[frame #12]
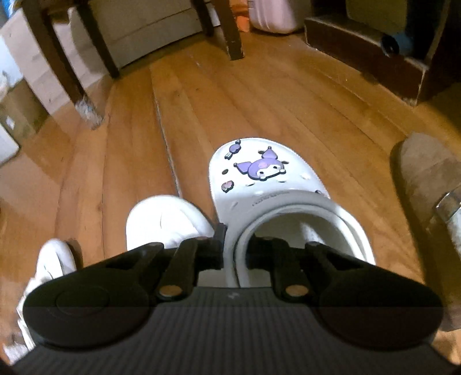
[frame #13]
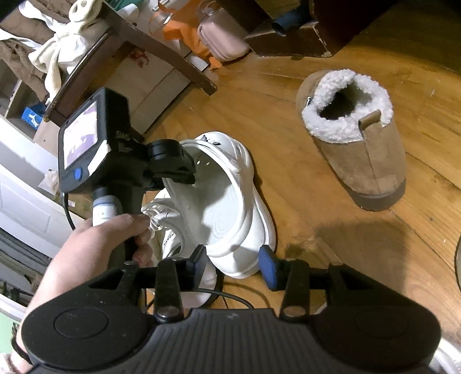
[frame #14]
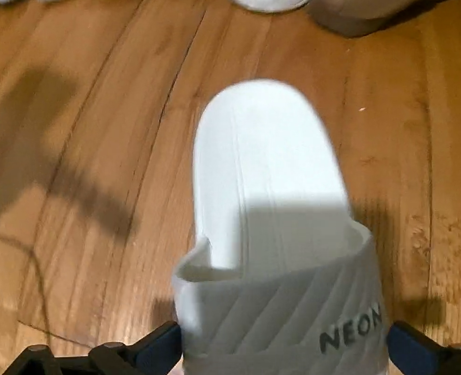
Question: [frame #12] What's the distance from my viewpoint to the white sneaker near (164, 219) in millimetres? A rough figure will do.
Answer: about 195 mm

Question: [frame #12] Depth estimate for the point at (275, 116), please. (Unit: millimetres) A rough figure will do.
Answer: about 326 mm

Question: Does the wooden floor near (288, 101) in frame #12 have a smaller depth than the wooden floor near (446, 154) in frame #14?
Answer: no

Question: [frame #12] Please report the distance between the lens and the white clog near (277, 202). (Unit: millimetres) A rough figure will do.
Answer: about 112 mm

